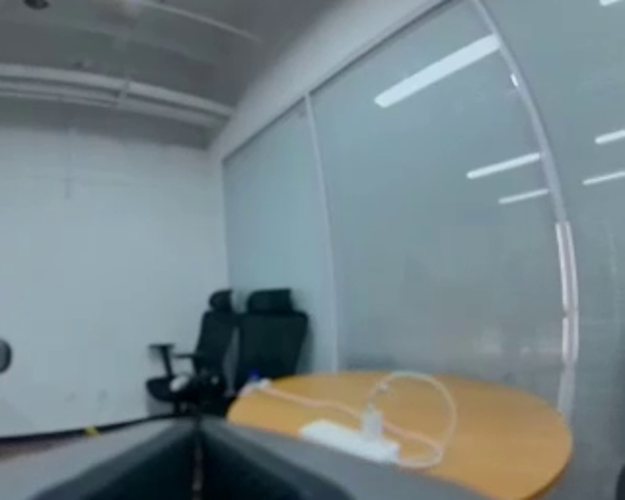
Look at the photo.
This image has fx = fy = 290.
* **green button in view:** no
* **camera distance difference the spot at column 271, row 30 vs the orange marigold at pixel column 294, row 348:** can't see any orange marigold
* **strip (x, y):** column 355, row 442
